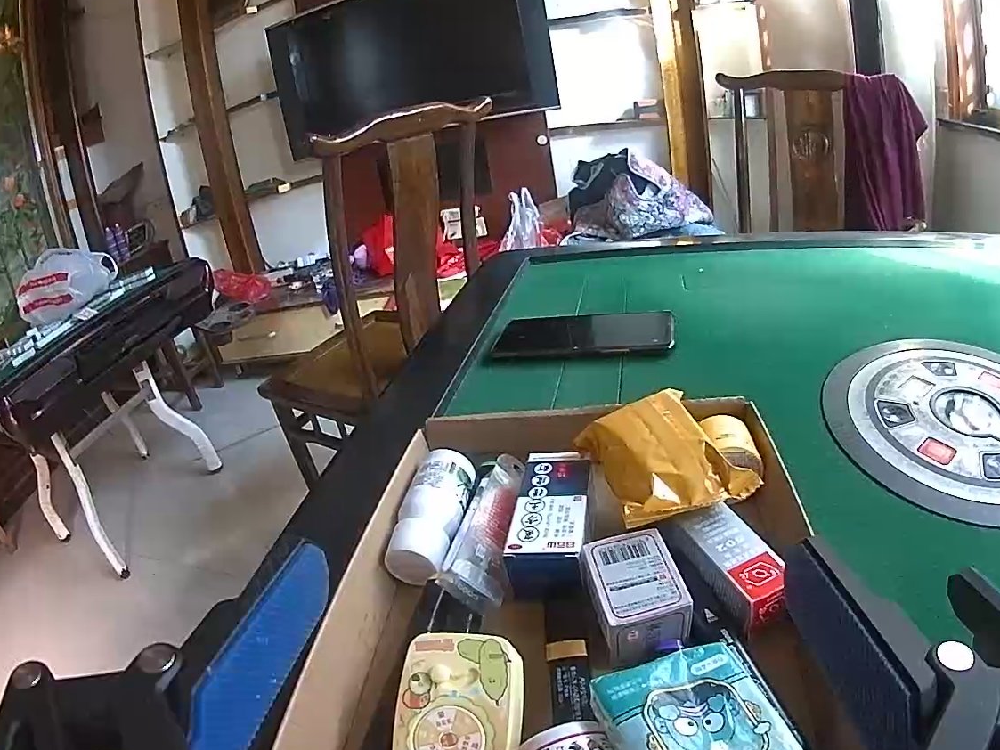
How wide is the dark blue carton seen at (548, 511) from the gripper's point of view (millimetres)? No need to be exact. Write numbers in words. thirty-four millimetres
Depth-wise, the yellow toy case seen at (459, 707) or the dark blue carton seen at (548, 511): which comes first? the yellow toy case
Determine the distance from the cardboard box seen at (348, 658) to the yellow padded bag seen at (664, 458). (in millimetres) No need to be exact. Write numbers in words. one hundred sixty-six millimetres
